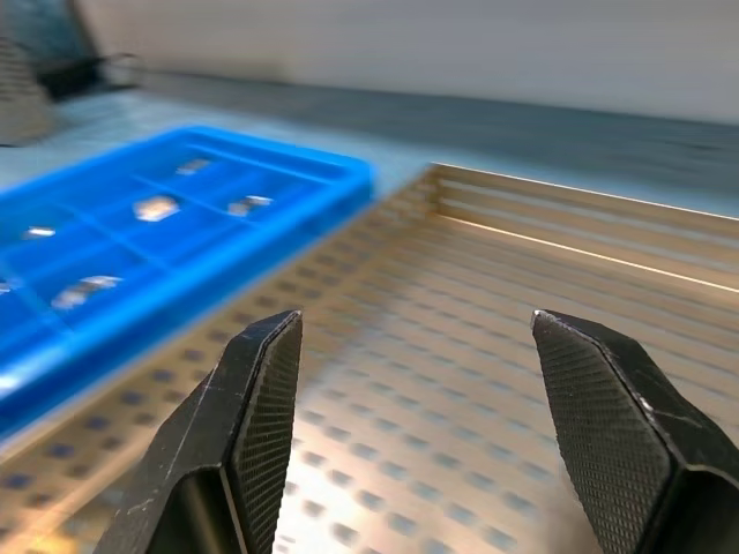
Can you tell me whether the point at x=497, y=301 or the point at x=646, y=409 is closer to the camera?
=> the point at x=646, y=409
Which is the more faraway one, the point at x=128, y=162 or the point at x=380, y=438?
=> the point at x=128, y=162
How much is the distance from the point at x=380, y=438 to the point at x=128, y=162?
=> about 32.3 cm
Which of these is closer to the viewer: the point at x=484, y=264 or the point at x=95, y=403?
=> the point at x=95, y=403
